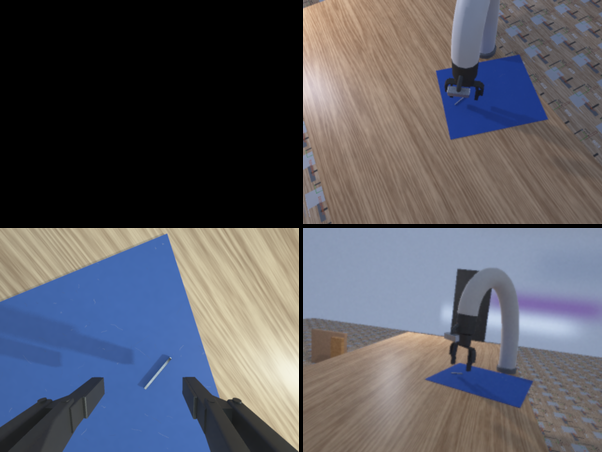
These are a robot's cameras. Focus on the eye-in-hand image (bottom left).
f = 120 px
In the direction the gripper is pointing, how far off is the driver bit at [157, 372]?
28 mm
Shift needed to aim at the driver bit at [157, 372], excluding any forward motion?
15 mm to the right, then 1 mm up
